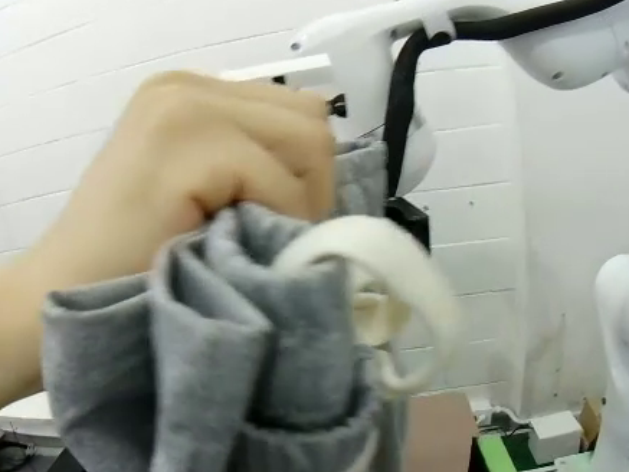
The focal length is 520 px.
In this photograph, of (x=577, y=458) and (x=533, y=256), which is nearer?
(x=577, y=458)

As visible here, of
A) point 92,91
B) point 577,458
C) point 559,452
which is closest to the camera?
point 577,458

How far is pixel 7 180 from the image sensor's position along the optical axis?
1742 mm

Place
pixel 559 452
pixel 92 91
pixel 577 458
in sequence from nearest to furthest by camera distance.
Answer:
pixel 577 458 < pixel 559 452 < pixel 92 91

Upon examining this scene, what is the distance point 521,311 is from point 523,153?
1.842 feet

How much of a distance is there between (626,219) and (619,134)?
303 mm

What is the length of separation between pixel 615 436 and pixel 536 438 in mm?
1010

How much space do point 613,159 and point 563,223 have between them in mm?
302

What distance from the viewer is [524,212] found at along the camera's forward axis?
1.682m

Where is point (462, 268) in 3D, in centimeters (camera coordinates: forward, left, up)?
(175.9, -51.6, -10.6)

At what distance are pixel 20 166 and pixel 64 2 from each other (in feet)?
2.084

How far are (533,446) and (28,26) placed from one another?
2.309 m

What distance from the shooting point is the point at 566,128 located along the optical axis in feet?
5.263

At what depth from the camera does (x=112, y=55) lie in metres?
1.641

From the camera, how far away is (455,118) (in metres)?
1.646

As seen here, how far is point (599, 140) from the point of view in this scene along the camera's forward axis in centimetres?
160.1

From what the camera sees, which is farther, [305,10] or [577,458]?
[305,10]

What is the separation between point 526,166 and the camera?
164.9cm

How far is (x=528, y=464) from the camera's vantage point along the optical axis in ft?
4.952

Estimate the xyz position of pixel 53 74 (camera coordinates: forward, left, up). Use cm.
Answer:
(165.6, 92.2, 60.5)

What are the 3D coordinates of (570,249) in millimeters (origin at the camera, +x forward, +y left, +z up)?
(1694, -908, -32)

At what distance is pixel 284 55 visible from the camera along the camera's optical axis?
1.637 m

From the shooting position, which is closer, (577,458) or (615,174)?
(577,458)
